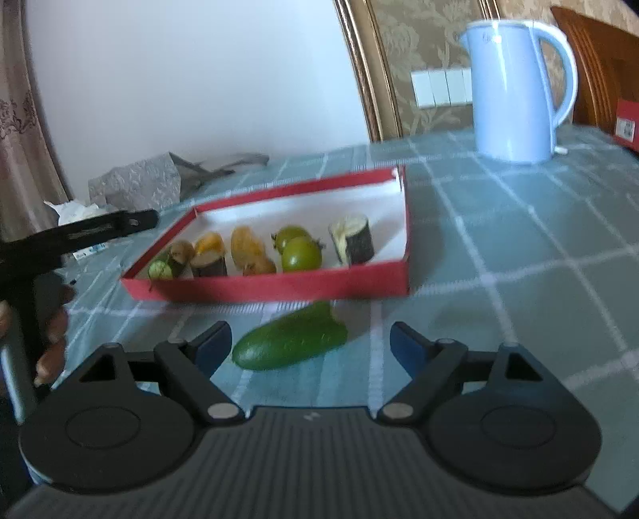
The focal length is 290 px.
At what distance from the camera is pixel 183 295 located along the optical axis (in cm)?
27.7

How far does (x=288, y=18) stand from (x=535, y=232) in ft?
2.54

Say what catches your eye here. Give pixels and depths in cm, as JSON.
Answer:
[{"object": "dark-skinned chunk", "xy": [354, 239], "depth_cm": 24.8}, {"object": "desk", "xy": [499, 255], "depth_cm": 22.3}, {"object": "green tomatoes", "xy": [300, 251], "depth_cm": 25.7}, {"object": "red-walled tray", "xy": [279, 286], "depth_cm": 23.5}]

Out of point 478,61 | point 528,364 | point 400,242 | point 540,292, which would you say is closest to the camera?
point 528,364

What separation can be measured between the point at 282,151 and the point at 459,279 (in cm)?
72.3

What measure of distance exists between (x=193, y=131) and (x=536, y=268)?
0.93 meters

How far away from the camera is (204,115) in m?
0.79

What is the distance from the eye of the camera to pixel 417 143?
21.48 inches

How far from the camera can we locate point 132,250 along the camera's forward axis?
468 millimetres

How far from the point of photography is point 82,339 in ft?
0.91

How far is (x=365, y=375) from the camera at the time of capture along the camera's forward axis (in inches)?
6.74

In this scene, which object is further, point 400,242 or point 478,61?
point 478,61

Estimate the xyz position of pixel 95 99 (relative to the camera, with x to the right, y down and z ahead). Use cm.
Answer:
(-79.3, -57.1, 77.5)

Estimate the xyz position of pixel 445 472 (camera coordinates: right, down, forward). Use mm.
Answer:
(23, 37, 37)

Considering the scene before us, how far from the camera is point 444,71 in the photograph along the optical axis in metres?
0.57

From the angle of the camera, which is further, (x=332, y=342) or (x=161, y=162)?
(x=161, y=162)

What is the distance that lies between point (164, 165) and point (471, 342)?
63.8 centimetres

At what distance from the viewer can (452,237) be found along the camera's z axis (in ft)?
0.87
